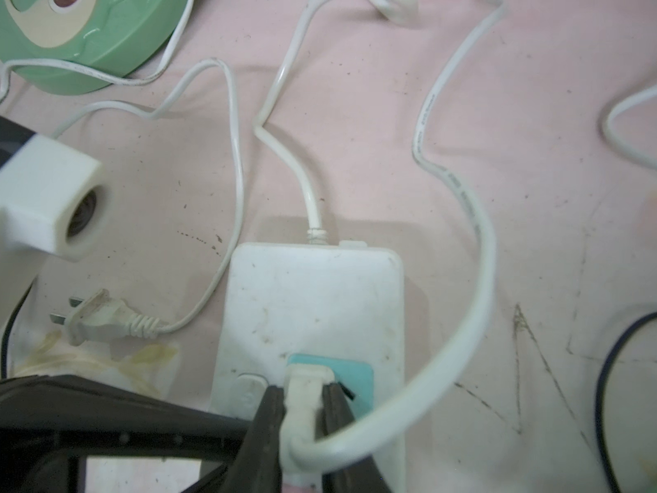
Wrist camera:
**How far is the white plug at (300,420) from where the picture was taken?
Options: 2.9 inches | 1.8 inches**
2.9 inches

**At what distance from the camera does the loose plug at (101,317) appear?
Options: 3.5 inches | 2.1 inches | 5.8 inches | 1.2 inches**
5.8 inches

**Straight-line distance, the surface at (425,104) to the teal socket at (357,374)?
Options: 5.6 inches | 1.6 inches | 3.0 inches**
5.6 inches

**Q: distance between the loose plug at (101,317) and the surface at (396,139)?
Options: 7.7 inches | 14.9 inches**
7.7 inches

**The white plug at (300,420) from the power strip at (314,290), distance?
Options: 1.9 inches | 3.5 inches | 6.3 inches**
1.9 inches

